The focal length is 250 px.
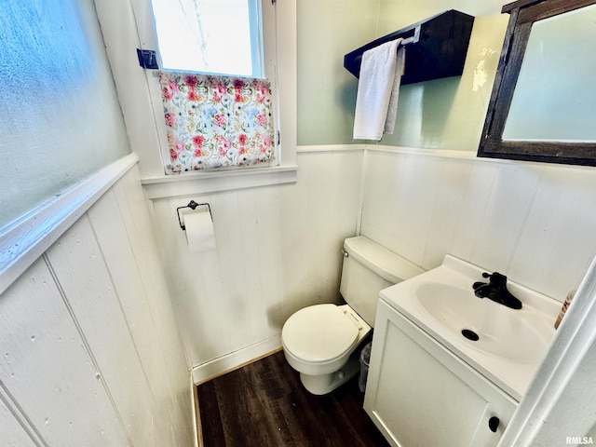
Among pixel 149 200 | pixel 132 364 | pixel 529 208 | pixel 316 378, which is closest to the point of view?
pixel 132 364

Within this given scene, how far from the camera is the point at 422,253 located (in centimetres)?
131

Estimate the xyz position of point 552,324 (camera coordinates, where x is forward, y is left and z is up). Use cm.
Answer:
(84, -87, -35)

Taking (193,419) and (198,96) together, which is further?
(193,419)

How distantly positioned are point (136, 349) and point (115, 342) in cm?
12

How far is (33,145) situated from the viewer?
12.0 inches

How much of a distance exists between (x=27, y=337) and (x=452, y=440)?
3.82 feet

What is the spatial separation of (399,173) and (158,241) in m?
1.27

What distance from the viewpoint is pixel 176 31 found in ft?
3.18

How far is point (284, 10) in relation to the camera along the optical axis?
109cm

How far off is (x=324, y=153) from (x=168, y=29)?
0.88m

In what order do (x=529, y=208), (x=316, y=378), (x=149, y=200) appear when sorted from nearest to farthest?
1. (x=529, y=208)
2. (x=149, y=200)
3. (x=316, y=378)

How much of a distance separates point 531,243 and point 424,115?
70 cm

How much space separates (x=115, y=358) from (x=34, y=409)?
23 centimetres

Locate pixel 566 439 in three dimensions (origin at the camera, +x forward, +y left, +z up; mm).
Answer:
(361, -395, -317)

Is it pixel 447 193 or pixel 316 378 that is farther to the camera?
pixel 316 378

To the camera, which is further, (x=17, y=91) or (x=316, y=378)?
(x=316, y=378)

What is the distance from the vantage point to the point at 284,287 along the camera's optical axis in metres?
1.58

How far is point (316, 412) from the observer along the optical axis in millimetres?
1344

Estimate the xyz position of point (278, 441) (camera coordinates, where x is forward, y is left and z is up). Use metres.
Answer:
(1.22, 0.09, -1.08)

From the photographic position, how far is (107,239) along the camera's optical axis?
498 mm

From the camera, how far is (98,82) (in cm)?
69

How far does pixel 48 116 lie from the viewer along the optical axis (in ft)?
1.16
